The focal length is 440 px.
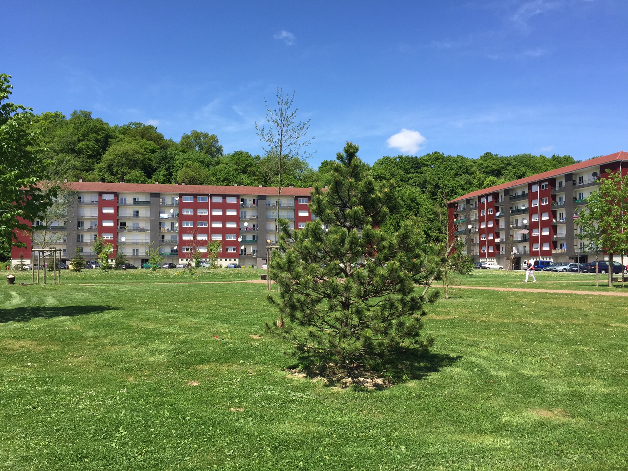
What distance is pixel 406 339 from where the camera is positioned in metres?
9.50

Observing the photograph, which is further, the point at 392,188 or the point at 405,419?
the point at 392,188

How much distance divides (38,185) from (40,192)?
57.7m

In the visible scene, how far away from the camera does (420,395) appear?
764cm

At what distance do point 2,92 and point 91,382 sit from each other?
41.7ft

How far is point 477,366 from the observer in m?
9.28

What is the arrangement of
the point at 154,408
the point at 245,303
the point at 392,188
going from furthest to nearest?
the point at 245,303, the point at 392,188, the point at 154,408

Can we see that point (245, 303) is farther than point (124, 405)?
Yes

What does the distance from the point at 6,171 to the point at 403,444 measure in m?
15.7

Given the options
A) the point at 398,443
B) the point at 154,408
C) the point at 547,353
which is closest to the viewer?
the point at 398,443

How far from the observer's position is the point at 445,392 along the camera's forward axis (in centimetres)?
775

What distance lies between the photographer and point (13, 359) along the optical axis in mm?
9938

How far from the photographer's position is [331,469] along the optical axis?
17.0 ft

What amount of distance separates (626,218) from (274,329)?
30.6 m

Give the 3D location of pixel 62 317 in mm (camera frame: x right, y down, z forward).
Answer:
(-8892, 2896, 15578)

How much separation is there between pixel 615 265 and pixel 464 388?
205ft

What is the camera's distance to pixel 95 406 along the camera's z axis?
279 inches

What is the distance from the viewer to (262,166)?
1798cm

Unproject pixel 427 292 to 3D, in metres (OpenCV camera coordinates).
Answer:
(2.15, 1.08, 8.33)

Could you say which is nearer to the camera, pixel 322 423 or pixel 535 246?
pixel 322 423

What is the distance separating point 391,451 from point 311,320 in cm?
308

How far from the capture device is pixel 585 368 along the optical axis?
29.5ft

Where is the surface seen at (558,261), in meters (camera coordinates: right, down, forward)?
(41.90, 4.51, 75.25)
